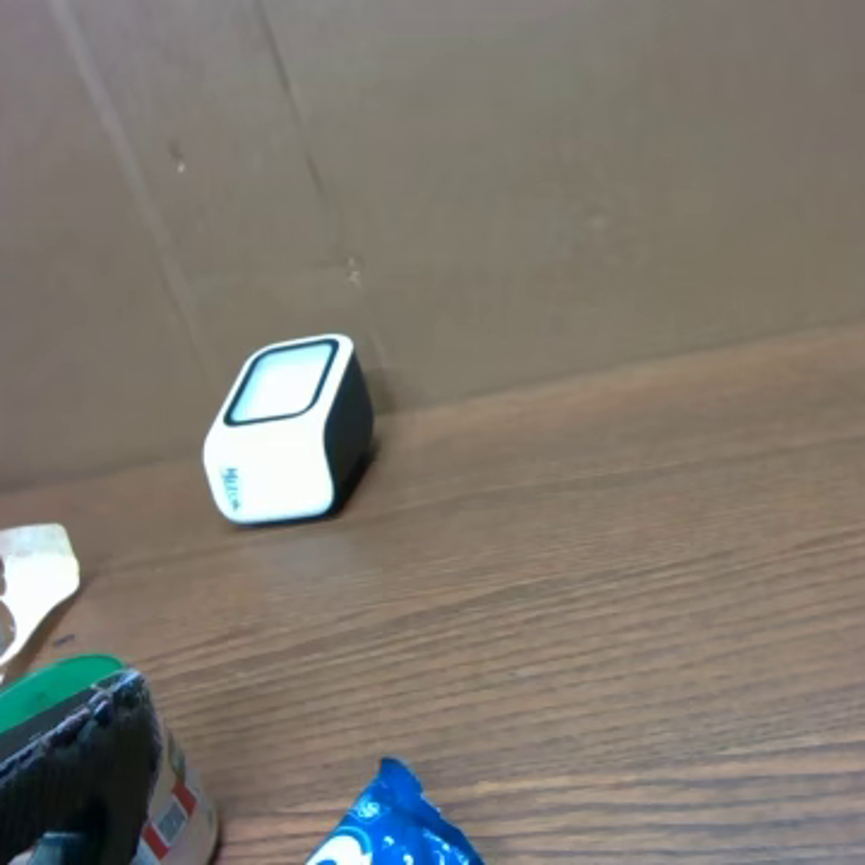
For the printed barcode seen at (169, 825) to get to the packet seen at (395, 830), it must be dragged across the image to the right.
The vertical direction in the image that takes the gripper away from the printed barcode seen at (169, 825) is up.
